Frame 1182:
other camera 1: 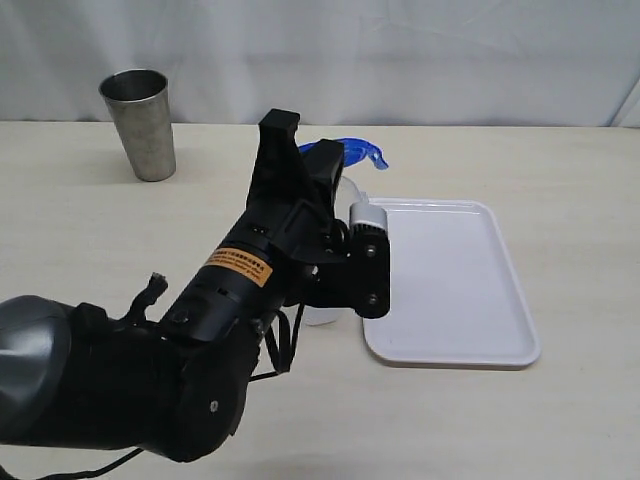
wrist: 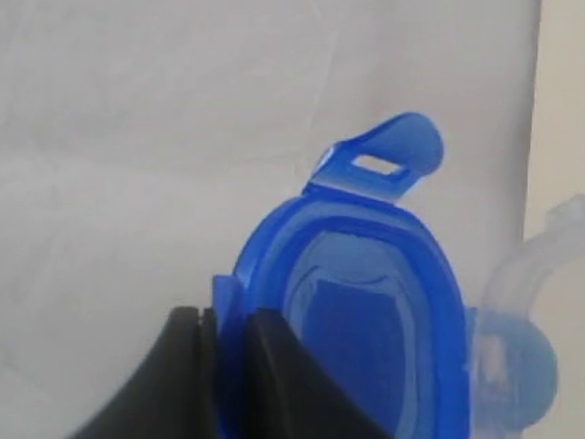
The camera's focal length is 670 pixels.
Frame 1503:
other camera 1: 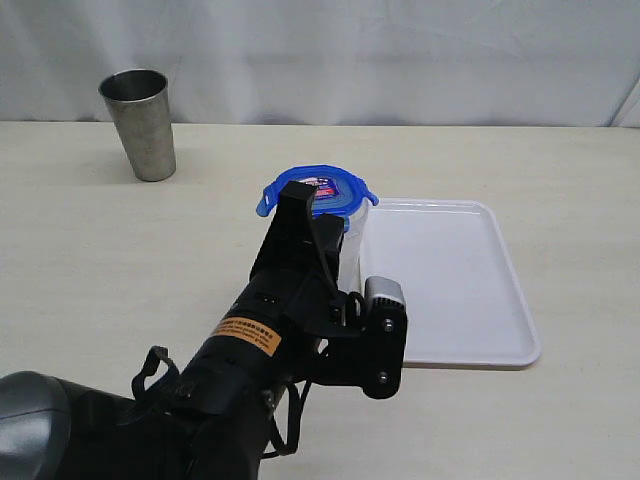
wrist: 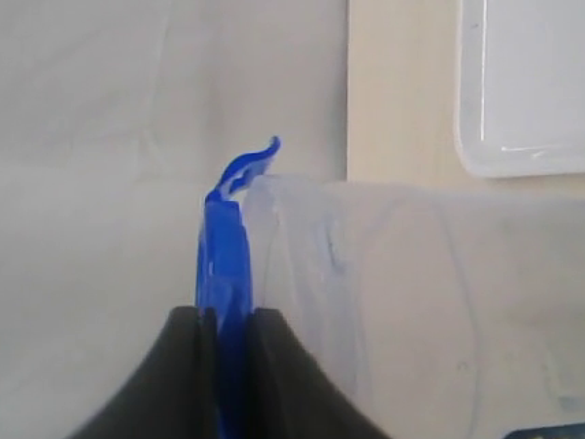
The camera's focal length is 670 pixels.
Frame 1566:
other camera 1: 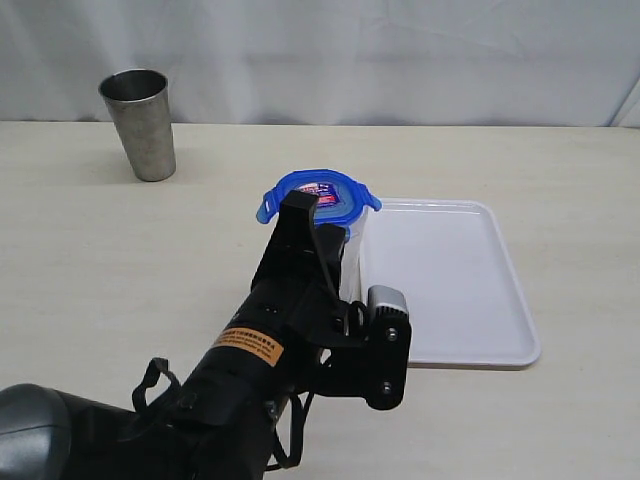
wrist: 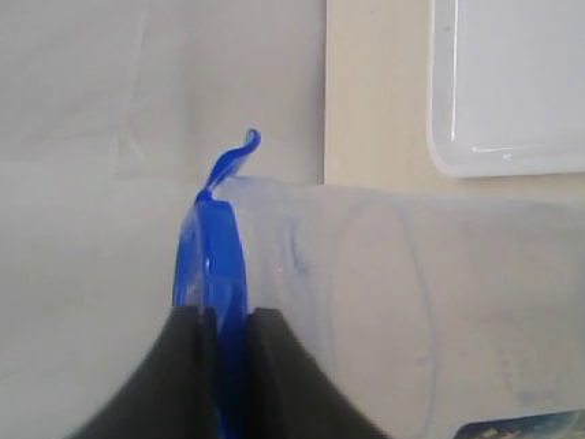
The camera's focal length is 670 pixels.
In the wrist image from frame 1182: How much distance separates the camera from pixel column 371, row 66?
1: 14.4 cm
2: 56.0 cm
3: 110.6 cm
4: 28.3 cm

2

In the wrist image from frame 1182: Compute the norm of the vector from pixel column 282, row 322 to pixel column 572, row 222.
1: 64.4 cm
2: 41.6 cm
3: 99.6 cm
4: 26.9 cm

2

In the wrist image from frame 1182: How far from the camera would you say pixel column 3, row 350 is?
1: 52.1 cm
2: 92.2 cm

1

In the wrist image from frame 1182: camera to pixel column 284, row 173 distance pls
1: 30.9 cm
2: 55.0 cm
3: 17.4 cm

2

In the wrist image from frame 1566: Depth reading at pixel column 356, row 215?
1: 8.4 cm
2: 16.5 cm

2

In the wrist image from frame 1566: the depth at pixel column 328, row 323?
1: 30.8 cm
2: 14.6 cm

2

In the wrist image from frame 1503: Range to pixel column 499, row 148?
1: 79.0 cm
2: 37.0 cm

2

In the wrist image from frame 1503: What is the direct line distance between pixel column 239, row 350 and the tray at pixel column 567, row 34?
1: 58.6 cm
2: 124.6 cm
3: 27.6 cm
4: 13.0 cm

3

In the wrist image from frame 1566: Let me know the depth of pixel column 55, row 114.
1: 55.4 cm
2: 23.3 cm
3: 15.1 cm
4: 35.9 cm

1

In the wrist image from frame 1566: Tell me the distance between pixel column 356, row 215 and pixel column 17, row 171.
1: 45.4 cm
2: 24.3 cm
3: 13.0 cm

1

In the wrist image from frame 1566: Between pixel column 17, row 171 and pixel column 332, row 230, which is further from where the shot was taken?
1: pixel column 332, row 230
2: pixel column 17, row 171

2

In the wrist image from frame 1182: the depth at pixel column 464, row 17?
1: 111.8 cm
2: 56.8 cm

2

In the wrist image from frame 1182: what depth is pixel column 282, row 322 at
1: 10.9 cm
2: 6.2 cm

1

